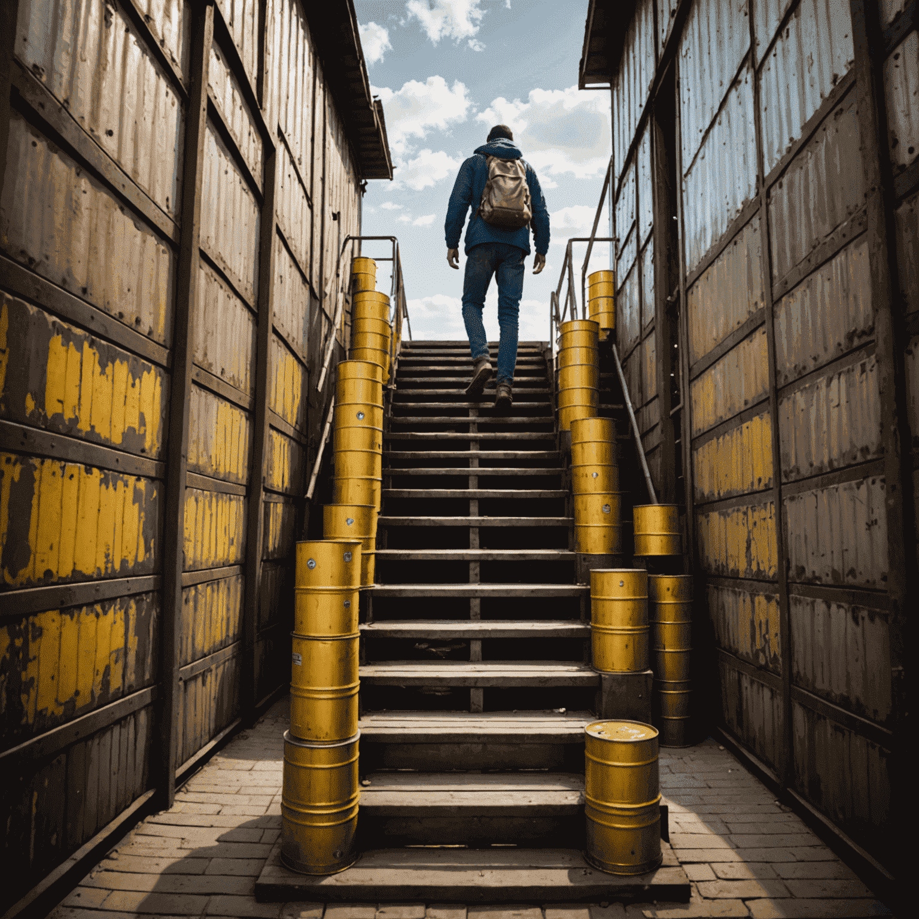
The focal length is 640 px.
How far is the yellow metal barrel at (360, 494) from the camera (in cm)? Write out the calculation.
Endpoints: (332, 494), (381, 494)
Physical size ≈ 35.0 cm
Size in the image = 381 − 332 = 49 px
Depth = focal length × physical size / size in the image = 640 × 35.0 / 49 = 457.1 cm
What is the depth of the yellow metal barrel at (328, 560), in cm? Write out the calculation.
Endpoints: (295, 563), (361, 563)
Physical size ≈ 28.6 cm
Size in the image = 361 − 295 = 66 px
Depth = focal length × physical size / size in the image = 640 × 28.6 / 66 = 277.3 cm
